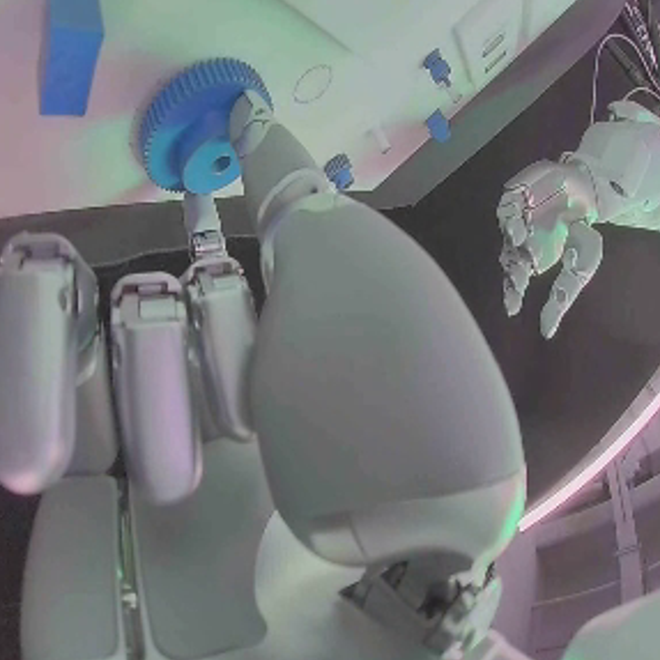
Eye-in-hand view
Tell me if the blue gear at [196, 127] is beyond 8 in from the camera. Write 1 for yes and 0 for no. 0
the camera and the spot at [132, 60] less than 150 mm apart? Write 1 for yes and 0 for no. 1
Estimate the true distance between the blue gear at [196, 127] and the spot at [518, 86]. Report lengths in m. 0.493 m
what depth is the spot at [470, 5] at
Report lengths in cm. 14.0 cm
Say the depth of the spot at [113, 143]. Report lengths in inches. 3.7 in
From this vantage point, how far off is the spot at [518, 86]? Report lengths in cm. 36.6 cm
